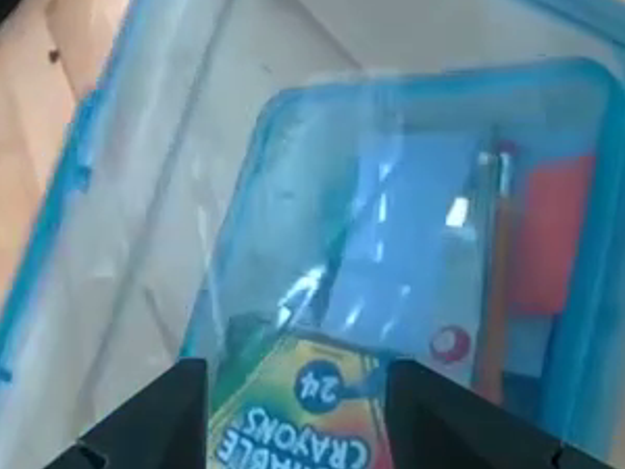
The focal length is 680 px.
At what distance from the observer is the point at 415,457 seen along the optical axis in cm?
9.3

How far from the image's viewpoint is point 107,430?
7.5 cm

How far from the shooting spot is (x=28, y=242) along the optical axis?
1.260ft

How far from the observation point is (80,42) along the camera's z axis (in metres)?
0.448

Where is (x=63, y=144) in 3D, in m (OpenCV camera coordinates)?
(-0.152, -0.055, 0.406)

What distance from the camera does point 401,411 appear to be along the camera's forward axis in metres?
0.099

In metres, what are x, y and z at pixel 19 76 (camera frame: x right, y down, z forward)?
(-0.213, -0.116, 0.483)

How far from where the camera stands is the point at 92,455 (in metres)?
0.069

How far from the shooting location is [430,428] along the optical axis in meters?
0.089

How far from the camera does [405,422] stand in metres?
0.098

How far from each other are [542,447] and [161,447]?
1.66 inches

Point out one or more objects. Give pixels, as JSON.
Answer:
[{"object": "yellow-green crayon box", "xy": [298, 442]}]
